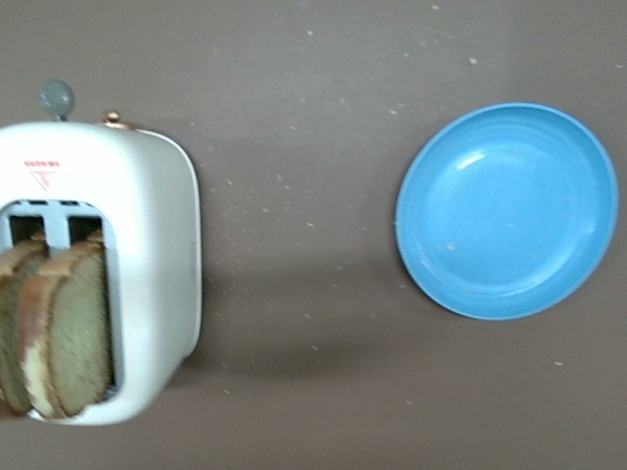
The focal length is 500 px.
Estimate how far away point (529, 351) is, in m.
0.514
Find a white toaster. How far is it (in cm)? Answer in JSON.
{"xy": [158, 265], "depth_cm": 35.8}
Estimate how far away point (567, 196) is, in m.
0.461
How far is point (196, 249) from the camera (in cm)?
47.1
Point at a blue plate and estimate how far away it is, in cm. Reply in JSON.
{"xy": [507, 211], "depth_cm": 47.0}
